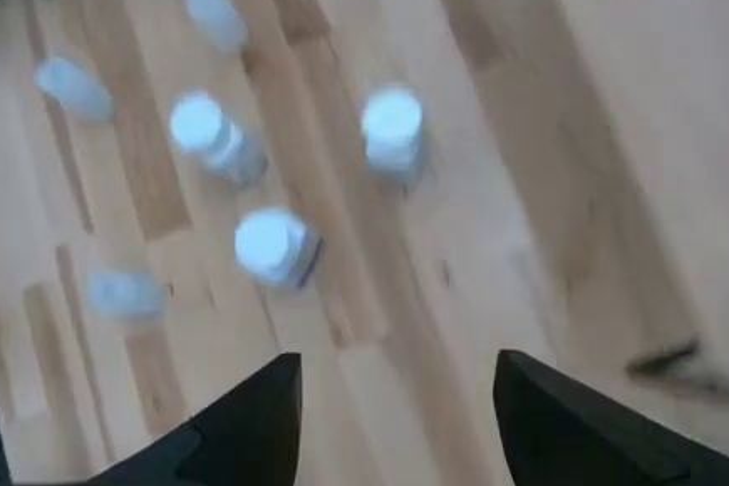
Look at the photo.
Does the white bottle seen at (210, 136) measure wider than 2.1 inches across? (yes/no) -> No
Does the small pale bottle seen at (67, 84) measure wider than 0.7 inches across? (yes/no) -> Yes
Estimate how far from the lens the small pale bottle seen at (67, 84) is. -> About 17.5 inches
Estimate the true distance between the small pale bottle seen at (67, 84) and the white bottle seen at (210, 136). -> About 6.3 inches
